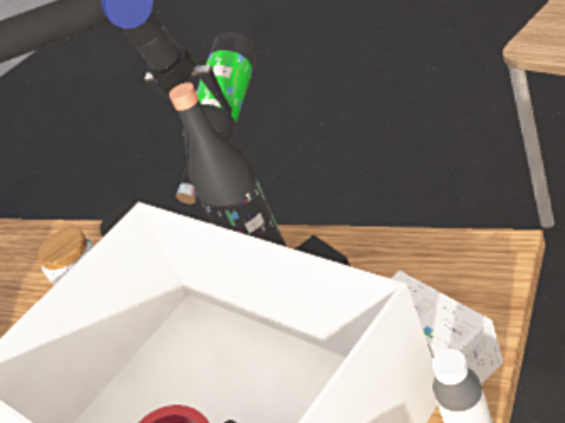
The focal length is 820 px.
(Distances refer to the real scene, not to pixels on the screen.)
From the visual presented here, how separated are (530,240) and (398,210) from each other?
1068 mm

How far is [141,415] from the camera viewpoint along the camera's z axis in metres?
1.002

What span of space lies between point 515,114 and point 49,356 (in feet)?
5.198

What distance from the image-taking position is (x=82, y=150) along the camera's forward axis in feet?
9.370

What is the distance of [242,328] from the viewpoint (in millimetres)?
1058

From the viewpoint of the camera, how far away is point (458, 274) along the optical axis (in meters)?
1.014

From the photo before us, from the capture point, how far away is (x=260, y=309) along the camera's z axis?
1.025 metres

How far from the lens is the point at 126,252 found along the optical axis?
3.407 ft

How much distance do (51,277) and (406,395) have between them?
499 millimetres

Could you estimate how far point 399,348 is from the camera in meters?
0.806

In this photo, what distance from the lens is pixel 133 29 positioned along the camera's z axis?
1113 mm

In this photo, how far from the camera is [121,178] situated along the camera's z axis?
8.623 ft

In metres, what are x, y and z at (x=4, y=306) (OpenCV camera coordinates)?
(-0.434, 0.148, 1.263)

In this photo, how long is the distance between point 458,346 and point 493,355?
5.9 cm

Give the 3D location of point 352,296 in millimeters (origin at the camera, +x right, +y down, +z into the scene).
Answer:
(72, 87, 860)

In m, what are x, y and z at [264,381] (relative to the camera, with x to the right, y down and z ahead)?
(-0.022, 0.200, 0.981)
